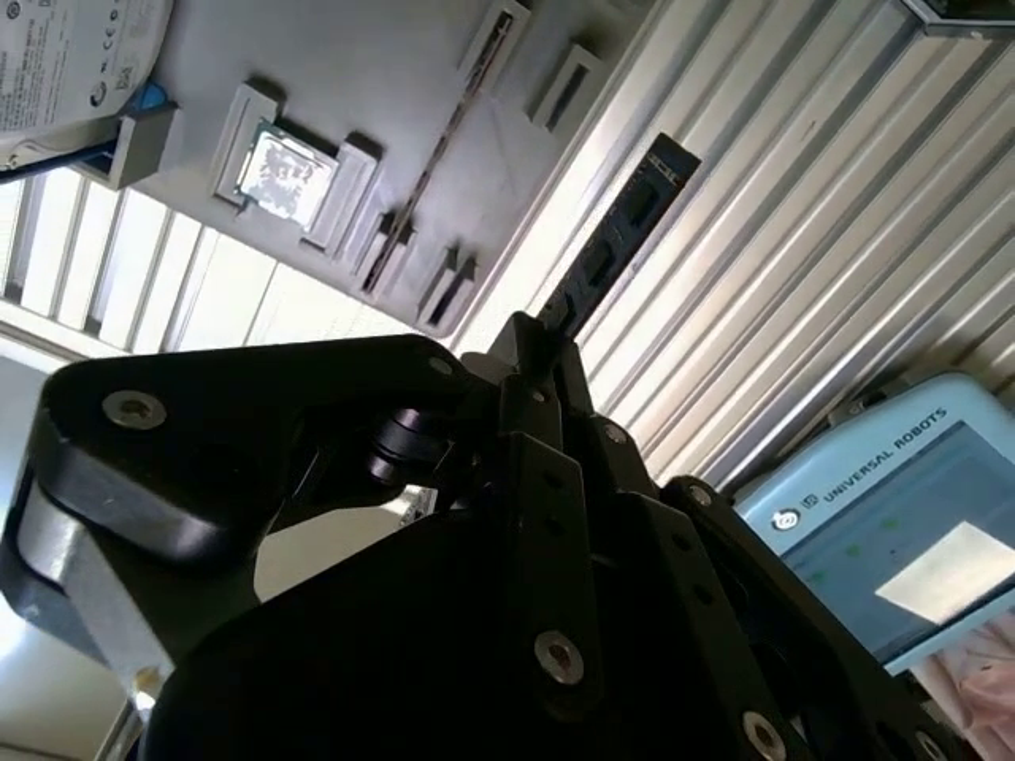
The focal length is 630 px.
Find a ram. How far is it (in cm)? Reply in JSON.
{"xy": [617, 230], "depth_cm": 13.3}
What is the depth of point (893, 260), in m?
0.328
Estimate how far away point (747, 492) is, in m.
0.378
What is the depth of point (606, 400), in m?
0.370
